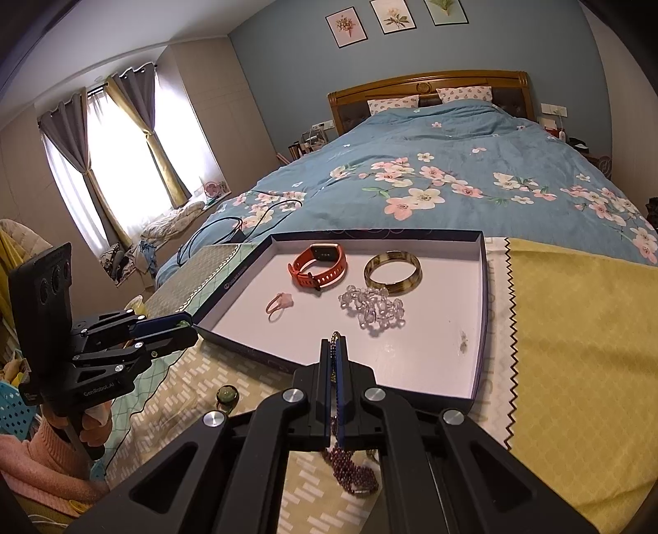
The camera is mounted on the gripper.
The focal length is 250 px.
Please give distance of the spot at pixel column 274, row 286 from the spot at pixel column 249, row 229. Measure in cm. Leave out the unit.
55.9

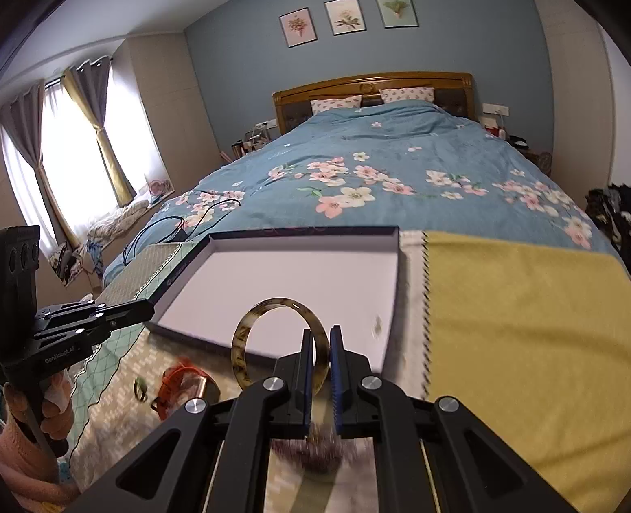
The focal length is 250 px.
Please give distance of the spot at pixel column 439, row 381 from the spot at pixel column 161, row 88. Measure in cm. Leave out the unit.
298.7

